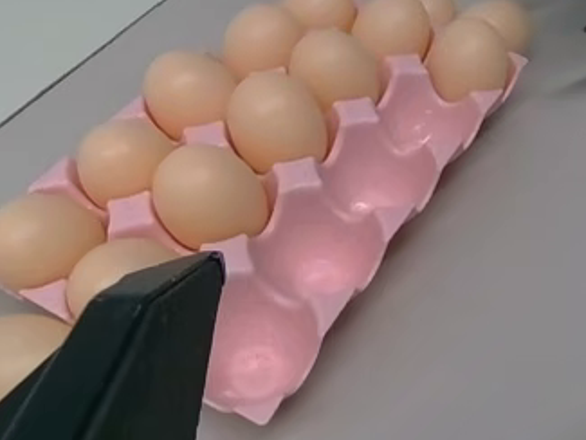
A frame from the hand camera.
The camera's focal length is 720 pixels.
What's the z-distance of the spot at (446, 17) from the camera, in inches? Answer in JSON. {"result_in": 14.6}
What is the depth value of the spot at (357, 201), in inches? Answer in JSON. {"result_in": 11.6}
What depth does the camera see the spot at (141, 154) at, in inches? Answer in JSON. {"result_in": 11.1}
So how far away from us is the spot at (278, 123) in this picture, in inches? Answer in JSON. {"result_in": 11.3}
Which is further off, the spot at (547, 71) or the spot at (341, 347)? Answer in JSON. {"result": "spot at (547, 71)"}
distance camera the spot at (289, 318)
In inches, please. Answer in JSON. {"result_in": 9.9}
How far apart, point to point, are the spot at (141, 154) and the spot at (341, 347), in inches? Answer in JSON. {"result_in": 4.2}
